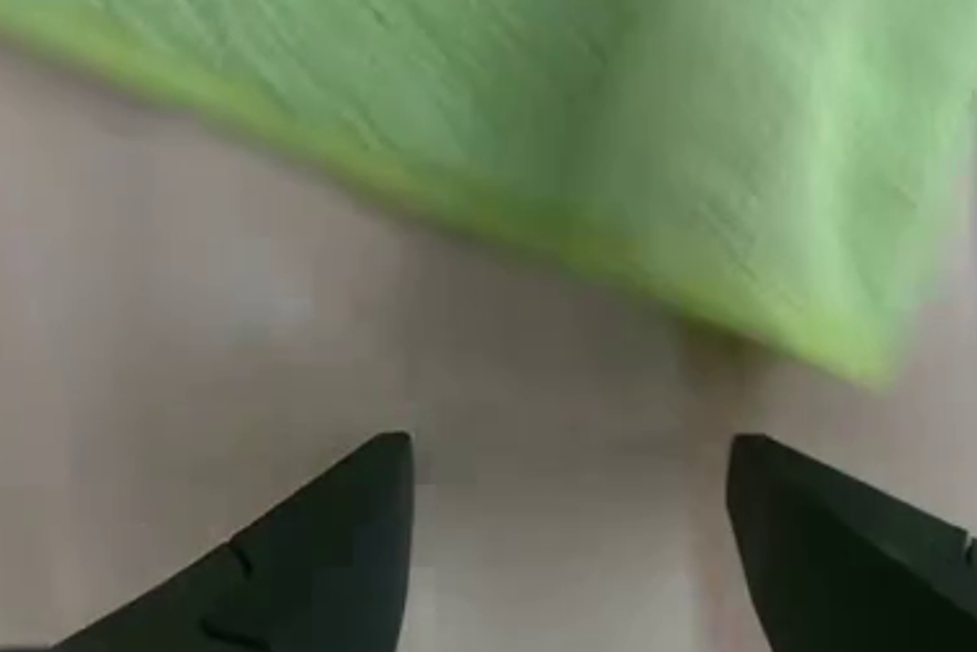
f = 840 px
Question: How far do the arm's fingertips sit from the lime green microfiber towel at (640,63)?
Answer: Estimated at 5 cm.

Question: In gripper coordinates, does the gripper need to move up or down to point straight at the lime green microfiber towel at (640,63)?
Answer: Move the gripper up.

